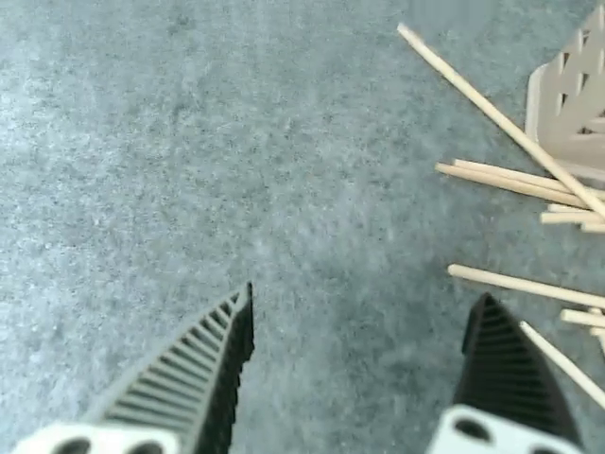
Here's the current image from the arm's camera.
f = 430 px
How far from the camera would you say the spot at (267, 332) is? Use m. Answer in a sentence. The camera sees the spot at (267, 332) at a depth of 0.189 m.
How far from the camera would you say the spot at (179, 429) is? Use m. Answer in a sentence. The camera sees the spot at (179, 429) at a depth of 0.076 m.
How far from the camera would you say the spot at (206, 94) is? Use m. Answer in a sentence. The camera sees the spot at (206, 94) at a depth of 0.206 m.
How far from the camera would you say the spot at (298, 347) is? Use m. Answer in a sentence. The camera sees the spot at (298, 347) at a depth of 0.188 m.
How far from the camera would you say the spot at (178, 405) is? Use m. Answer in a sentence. The camera sees the spot at (178, 405) at a depth of 0.082 m.
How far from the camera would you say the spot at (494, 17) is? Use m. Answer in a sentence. The camera sees the spot at (494, 17) at a depth of 0.221 m.
